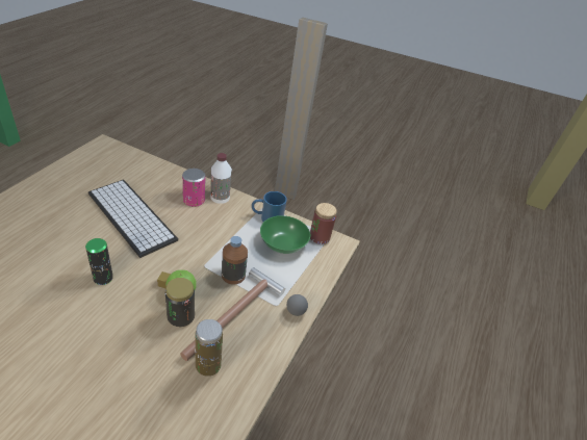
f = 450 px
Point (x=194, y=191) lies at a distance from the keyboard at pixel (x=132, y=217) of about 0.21 meters.
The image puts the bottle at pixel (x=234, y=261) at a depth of 1.18 meters.
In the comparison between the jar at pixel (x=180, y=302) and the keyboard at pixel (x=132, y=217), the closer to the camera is the jar.
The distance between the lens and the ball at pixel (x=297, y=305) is 1.16 meters.
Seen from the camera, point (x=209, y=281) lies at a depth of 1.24 meters.
